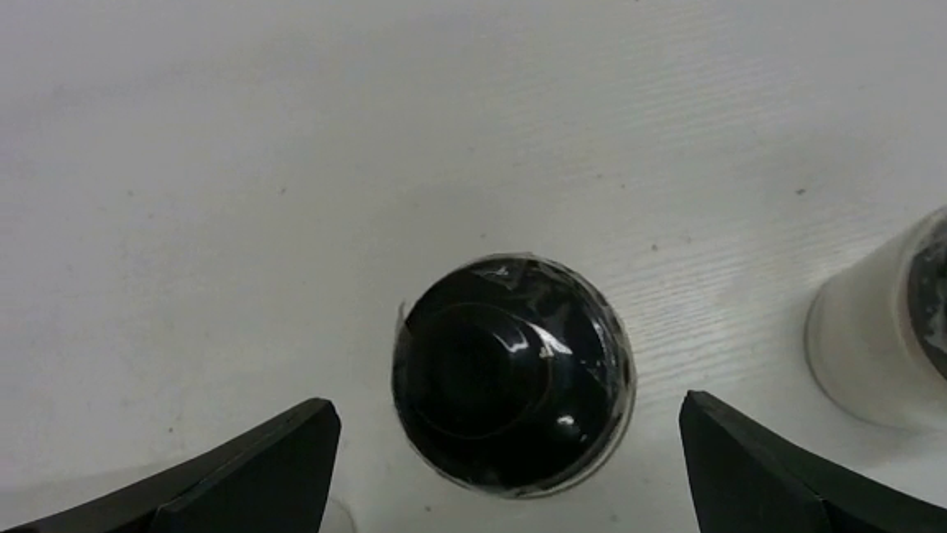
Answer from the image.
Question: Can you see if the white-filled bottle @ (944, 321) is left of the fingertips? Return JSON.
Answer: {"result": false}

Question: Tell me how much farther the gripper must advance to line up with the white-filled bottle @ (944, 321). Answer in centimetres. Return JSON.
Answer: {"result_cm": 1.4}

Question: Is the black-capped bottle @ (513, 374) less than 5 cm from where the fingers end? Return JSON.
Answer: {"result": true}

